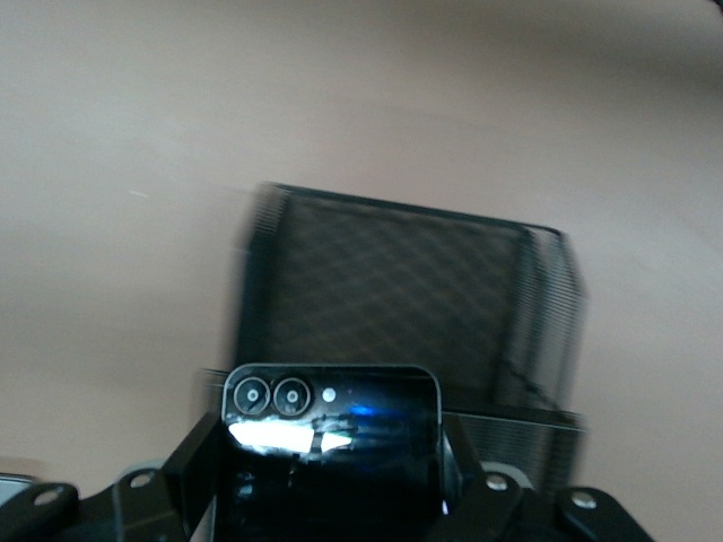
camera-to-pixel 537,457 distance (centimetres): 33.5
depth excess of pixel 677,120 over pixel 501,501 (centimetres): 32.3
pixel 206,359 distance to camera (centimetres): 42.8
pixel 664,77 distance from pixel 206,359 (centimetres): 52.6
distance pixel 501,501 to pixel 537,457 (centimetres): 26.8
